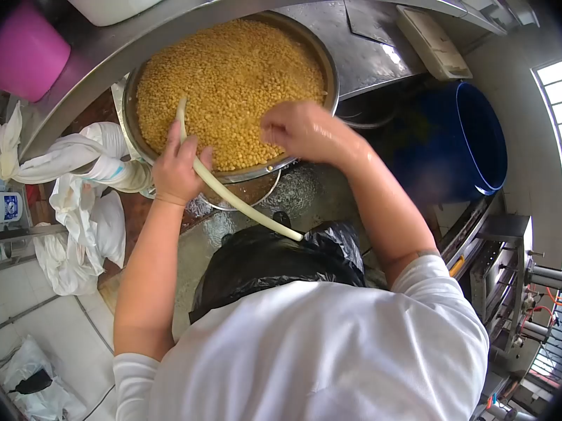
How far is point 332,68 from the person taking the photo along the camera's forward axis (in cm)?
41.8

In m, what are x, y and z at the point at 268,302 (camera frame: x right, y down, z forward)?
(-0.015, 0.111, 0.246)

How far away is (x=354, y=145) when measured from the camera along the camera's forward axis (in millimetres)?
277

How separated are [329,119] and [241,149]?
0.194 m

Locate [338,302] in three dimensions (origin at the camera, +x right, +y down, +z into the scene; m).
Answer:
(0.065, 0.103, 0.222)

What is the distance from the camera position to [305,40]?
419mm

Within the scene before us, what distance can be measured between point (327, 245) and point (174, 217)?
0.334m

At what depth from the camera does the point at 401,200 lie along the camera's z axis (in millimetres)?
292

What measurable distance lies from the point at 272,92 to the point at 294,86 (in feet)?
0.173

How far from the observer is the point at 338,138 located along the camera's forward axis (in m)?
0.274

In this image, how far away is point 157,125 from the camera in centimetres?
38.5

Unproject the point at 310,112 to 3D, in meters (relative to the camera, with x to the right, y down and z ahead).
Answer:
(0.040, -0.130, 0.266)

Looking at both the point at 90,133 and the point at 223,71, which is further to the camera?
the point at 90,133

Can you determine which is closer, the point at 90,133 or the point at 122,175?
the point at 122,175

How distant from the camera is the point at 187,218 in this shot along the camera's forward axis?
3.956ft

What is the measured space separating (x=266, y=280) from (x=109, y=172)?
1.145 feet

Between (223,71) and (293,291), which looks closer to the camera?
(293,291)

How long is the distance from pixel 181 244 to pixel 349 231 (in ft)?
3.725

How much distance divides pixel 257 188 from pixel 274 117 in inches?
24.10

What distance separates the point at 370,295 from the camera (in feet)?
0.735

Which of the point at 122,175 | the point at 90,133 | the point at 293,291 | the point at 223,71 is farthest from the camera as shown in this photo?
the point at 90,133

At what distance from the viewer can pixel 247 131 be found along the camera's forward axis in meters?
0.408

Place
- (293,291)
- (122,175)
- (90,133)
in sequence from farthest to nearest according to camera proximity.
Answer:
(90,133) > (122,175) > (293,291)
